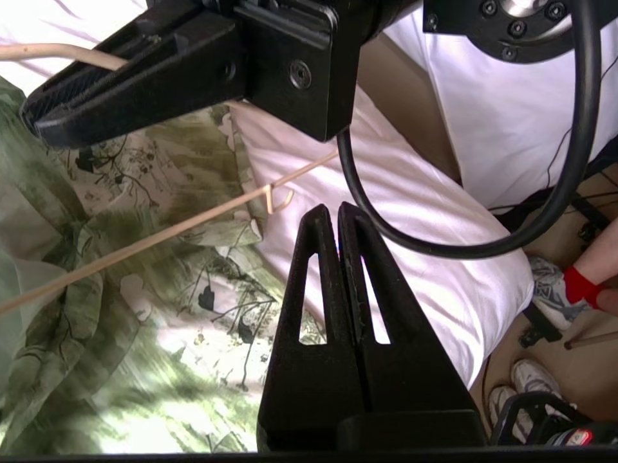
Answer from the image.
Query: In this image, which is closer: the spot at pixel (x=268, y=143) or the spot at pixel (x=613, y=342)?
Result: The spot at pixel (x=268, y=143).
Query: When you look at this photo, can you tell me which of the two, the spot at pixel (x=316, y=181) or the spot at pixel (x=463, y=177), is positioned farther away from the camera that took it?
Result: The spot at pixel (x=463, y=177).
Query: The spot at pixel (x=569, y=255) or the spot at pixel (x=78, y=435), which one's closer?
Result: The spot at pixel (x=78, y=435).
